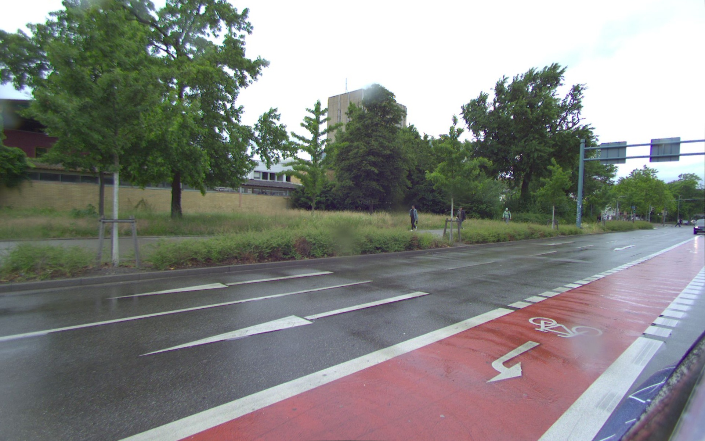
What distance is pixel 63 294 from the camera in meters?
6.73

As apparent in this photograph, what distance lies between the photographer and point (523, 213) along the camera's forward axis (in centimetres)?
3952

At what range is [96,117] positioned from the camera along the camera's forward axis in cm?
807

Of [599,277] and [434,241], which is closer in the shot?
[599,277]

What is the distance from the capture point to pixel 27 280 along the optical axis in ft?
22.8

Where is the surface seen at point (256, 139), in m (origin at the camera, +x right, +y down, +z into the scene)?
(-5.44, -4.40, 21.63)

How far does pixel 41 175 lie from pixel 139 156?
13.6 m

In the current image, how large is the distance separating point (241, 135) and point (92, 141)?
14151mm

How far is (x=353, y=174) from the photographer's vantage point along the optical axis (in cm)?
2943

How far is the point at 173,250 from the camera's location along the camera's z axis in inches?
350

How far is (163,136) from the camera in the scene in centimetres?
1238

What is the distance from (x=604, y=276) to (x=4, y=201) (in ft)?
94.3

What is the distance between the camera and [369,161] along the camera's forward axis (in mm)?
28378

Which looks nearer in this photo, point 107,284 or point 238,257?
point 107,284

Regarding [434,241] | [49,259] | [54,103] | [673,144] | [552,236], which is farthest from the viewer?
[673,144]

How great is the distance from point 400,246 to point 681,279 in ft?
26.0

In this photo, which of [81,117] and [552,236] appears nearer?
[81,117]

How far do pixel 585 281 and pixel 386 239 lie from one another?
6396 millimetres

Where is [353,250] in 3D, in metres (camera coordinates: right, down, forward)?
(0.17, 1.12, 12.44)

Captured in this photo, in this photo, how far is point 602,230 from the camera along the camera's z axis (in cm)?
3285

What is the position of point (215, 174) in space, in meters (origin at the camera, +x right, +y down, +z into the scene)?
(-6.92, -2.09, 19.11)

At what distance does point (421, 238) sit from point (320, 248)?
17.4 ft

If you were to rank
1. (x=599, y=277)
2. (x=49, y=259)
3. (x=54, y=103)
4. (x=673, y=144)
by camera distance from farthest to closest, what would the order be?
(x=673, y=144), (x=599, y=277), (x=49, y=259), (x=54, y=103)
